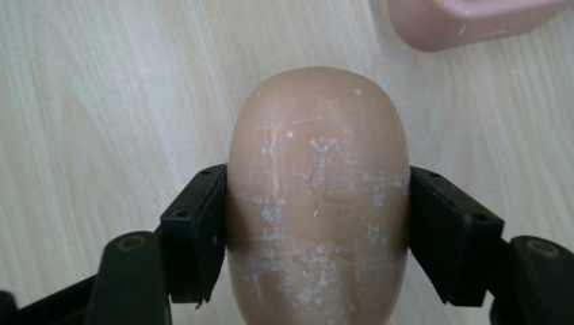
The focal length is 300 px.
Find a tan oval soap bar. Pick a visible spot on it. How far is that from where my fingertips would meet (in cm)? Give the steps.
Where the fingertips would meet: at (309, 179), depth: about 11.2 cm
Tan oval soap bar: at (317, 168), depth: about 7.2 cm
Ahead = object depth - fingertip depth = 7.2 - 11.2 = -4.0 cm
Right of the fingertips: about -0.1 cm
Down from the fingertips: about -0.5 cm
Straight-line distance = sqrt(ahead^2 + right^2 + down^2) = sqrt((-4.0)^2 + (-0.1)^2 + (-0.5)^2) = 4.0 cm
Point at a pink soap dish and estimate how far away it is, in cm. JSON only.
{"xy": [439, 25], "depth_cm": 12.8}
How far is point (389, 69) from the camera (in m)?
0.15
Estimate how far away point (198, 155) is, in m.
0.15
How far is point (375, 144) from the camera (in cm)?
7.5
